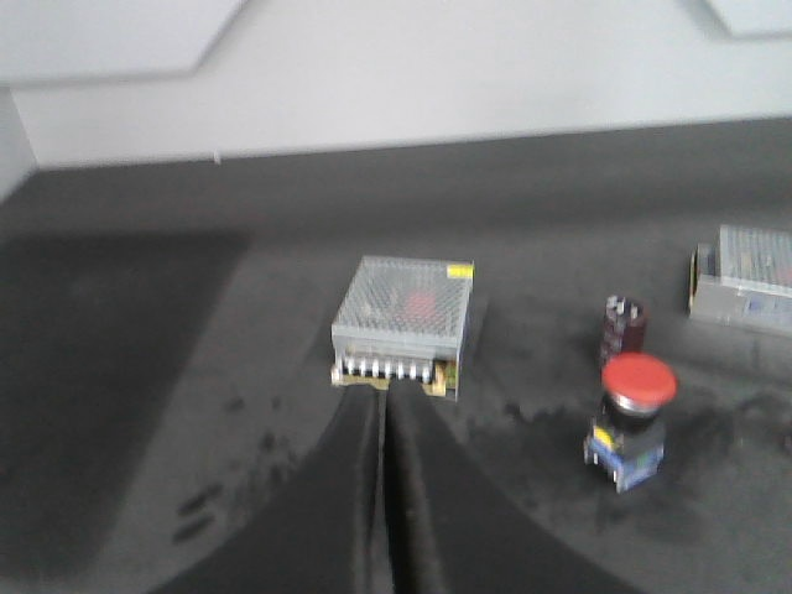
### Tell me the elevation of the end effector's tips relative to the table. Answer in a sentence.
I'd estimate 22.8 centimetres.

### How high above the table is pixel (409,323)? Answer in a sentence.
It's 3.9 centimetres up.

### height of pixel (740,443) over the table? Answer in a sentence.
It's 0.0 centimetres up.

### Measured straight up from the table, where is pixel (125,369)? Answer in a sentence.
Its height is 0.0 centimetres.

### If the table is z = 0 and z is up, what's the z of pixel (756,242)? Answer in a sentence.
Its height is 3.8 centimetres.

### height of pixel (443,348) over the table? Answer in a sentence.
Its height is 3.8 centimetres.

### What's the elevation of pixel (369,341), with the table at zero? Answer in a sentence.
Its height is 3.5 centimetres.

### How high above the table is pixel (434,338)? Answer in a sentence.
Its height is 3.9 centimetres.

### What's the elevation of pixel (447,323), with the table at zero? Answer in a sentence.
It's 3.9 centimetres up.

